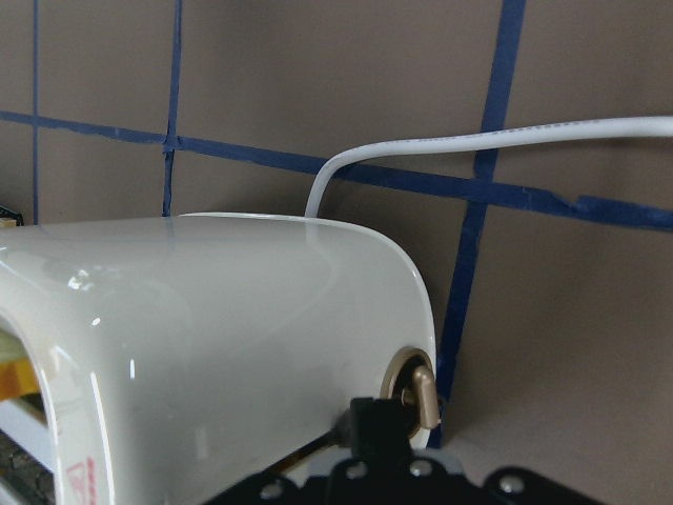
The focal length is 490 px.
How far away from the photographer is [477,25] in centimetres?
21.5

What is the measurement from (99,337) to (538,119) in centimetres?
18.2

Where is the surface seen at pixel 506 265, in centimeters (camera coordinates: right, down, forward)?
(7.3, 0.7, 21.7)

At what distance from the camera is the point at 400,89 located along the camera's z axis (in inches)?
9.52

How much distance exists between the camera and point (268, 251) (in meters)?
0.179

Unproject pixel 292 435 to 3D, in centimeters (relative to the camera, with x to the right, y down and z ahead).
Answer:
(-1.6, 5.9, 15.3)

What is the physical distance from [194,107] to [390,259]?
0.205 meters

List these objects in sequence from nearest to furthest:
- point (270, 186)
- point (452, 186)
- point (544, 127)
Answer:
point (544, 127)
point (452, 186)
point (270, 186)

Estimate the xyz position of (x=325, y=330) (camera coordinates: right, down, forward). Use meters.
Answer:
(-0.006, 0.029, 0.170)

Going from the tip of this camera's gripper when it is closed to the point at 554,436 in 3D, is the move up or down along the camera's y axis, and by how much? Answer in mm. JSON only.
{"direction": "down", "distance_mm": 21}

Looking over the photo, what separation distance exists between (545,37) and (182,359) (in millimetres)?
185

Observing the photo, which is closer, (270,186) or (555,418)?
(555,418)

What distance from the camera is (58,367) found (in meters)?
0.133

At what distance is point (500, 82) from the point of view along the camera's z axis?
21.2cm

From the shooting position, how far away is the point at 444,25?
0.737 feet

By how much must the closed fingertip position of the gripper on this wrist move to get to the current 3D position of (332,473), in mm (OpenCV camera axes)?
(-13, -8, -47)

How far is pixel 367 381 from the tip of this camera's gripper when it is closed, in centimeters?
2.7

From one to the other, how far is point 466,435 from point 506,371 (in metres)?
0.040

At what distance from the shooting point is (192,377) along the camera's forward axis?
0.132 metres

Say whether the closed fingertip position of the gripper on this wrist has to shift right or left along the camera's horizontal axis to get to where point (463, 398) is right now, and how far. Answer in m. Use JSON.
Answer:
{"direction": "right", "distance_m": 0.048}

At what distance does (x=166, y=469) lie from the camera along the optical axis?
0.123 meters

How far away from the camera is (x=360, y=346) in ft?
0.602

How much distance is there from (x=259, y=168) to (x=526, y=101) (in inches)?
6.56

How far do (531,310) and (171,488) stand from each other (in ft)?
0.519

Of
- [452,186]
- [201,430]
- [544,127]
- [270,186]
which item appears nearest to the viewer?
[201,430]

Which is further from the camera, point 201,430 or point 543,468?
point 543,468
